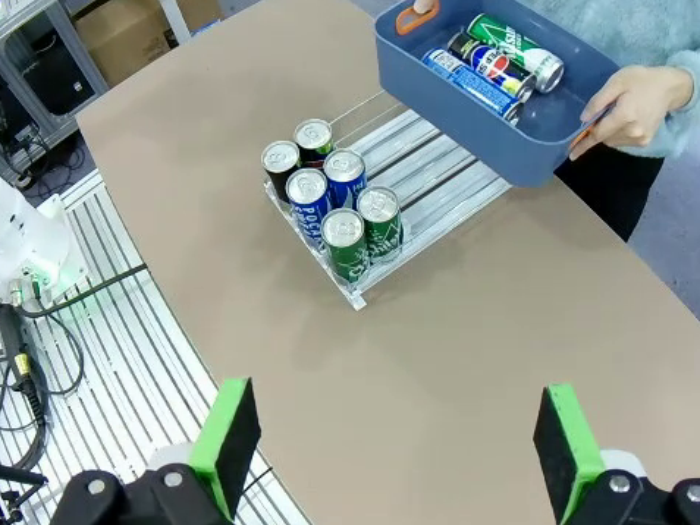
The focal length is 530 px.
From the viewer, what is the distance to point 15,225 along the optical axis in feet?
2.67

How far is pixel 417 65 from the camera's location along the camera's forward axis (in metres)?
0.58

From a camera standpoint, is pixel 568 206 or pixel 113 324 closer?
pixel 568 206

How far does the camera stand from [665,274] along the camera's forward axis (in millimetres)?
1592

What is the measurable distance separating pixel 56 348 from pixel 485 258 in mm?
790

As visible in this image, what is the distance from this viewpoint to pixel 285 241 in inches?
30.75

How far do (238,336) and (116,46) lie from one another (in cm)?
168.6

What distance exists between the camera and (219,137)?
0.88 meters

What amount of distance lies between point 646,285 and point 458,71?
0.42 m

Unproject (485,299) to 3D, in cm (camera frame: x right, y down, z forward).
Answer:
(18.6, 5.2, 71.2)

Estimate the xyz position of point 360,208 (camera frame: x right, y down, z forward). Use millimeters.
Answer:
(12, -64, 629)

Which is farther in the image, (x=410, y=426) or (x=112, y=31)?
(x=112, y=31)

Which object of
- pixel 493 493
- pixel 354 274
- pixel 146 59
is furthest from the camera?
pixel 146 59

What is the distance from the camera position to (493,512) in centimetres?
59.7

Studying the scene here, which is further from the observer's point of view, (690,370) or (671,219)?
(671,219)

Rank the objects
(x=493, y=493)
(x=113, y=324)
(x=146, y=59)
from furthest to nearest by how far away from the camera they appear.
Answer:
(x=146, y=59)
(x=113, y=324)
(x=493, y=493)

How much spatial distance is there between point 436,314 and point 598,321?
0.756 ft

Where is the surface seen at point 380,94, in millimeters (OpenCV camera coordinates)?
(51, -290, 879)

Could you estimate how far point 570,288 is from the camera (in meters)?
0.70

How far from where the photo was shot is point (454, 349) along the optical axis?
688mm

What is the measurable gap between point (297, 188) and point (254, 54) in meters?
0.45

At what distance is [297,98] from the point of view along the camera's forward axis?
0.89 m

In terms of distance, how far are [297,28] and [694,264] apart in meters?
1.54
